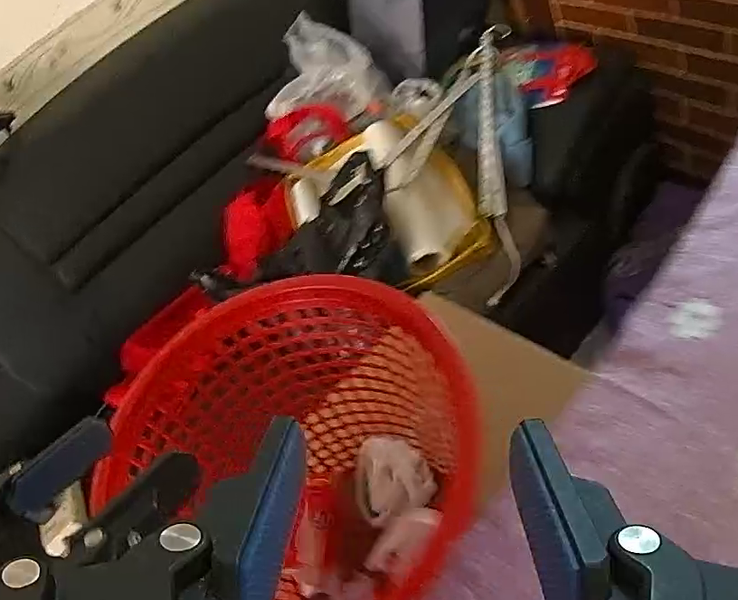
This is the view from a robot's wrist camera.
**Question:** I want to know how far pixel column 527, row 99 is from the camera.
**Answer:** Approx. 85.6 centimetres

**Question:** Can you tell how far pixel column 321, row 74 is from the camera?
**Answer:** Approx. 92.6 centimetres

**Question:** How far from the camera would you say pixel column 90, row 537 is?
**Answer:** Approx. 14.1 centimetres

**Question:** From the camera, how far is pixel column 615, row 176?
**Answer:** Approx. 89.3 centimetres

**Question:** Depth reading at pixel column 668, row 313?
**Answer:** Approx. 24.7 centimetres

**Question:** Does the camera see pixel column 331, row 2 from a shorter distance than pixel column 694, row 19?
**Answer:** Nope

